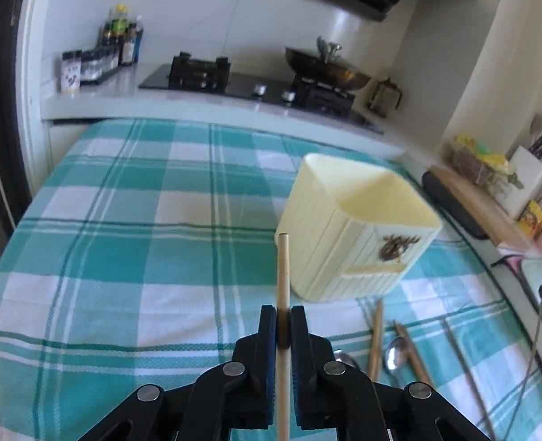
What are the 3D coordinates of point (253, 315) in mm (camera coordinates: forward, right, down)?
(273, -18, 98)

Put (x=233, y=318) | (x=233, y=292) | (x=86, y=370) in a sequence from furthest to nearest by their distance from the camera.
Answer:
(x=233, y=292) → (x=233, y=318) → (x=86, y=370)

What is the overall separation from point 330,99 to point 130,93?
24.69 inches

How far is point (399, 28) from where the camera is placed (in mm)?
987

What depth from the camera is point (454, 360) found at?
0.279 metres

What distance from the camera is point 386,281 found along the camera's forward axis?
1.044ft

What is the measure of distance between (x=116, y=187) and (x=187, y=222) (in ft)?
0.454

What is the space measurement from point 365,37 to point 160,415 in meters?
1.387

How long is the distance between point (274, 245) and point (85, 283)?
239 mm

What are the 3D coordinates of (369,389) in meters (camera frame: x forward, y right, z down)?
(0.057, 0.025, 0.043)

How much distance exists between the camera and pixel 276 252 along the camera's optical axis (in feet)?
1.166

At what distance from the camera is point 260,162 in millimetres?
542

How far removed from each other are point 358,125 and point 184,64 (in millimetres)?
566

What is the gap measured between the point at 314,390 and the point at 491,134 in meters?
1.183

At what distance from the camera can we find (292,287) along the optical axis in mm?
314

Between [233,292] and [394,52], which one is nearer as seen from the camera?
[233,292]

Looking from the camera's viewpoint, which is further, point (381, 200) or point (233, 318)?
point (381, 200)

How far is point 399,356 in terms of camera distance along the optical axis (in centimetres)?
25.4

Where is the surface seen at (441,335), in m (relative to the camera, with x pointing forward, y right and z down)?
(0.311, 0.241, 0.157)

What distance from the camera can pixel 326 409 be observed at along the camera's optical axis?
2.23 inches

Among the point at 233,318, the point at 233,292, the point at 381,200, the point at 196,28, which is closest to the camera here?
the point at 233,318

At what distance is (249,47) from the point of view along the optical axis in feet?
3.233

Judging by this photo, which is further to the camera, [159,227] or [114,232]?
[159,227]
